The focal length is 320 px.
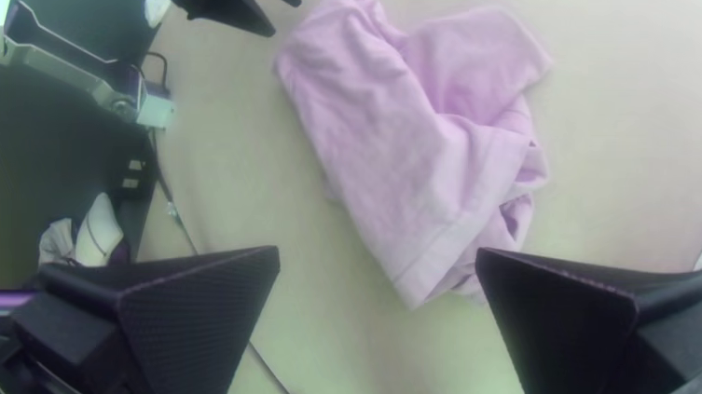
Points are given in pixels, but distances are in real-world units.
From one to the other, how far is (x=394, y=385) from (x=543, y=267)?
0.833 ft

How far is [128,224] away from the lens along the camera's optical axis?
68.88 inches

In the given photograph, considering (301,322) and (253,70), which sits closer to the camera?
(301,322)

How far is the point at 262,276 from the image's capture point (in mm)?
100

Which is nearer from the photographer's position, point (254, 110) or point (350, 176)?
point (350, 176)

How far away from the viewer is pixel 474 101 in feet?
0.672

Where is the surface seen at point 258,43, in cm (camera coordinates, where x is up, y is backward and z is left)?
(19.5, -36.8, 12.3)

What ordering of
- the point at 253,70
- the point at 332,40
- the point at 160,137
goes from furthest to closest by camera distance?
1. the point at 160,137
2. the point at 253,70
3. the point at 332,40

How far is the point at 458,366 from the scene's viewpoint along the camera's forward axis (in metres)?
0.229

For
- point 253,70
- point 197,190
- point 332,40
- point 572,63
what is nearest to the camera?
point 572,63

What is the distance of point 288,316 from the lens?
327 millimetres

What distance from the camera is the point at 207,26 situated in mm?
452

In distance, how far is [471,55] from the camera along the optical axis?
0.653ft

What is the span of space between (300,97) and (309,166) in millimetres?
70

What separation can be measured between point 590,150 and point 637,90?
0.065 m

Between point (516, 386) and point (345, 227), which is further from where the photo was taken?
point (345, 227)

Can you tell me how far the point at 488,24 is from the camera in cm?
18.7

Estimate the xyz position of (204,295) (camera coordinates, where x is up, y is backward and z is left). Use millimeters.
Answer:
(-24, -70, 36)

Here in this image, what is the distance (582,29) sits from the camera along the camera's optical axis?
17.6cm

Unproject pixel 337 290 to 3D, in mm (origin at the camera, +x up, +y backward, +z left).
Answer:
(-88, -293, 14)

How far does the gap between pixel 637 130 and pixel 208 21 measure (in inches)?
23.60

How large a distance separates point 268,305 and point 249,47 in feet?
1.069

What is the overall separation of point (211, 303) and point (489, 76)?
0.214 metres
